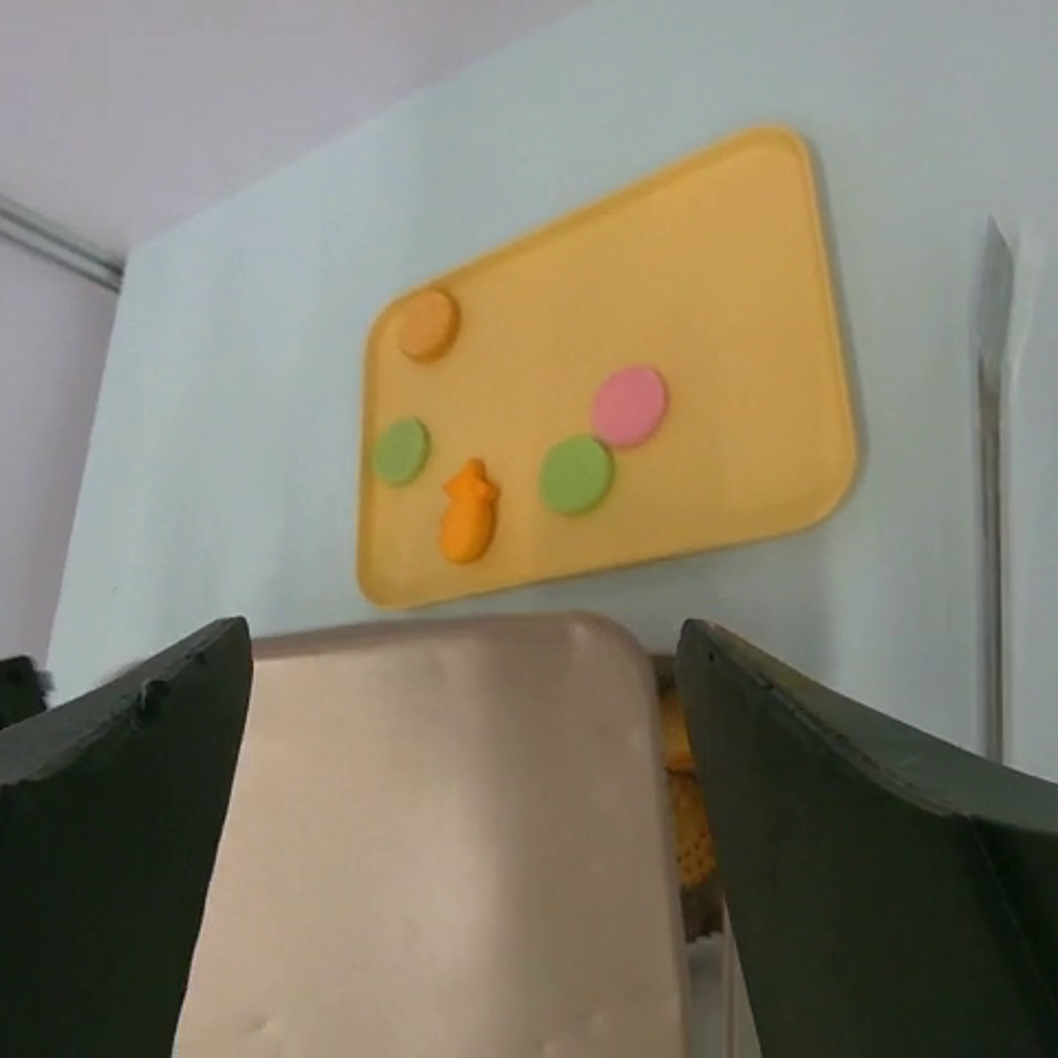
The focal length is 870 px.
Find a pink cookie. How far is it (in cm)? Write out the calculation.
Pixel: (629, 406)
Edge pixels: (629, 369), (629, 446)
Size in pixels = 446 - 369 = 77 px
Physical size ~ 4.2 cm
Distance from the camera = focal length * physical size / size in pixels = 870 * 4.2 / 77 = 47.5 cm
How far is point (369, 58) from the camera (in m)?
0.616
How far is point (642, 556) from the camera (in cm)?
42.5
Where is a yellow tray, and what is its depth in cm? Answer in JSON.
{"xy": [693, 274], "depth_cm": 44.5}
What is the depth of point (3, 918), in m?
0.071
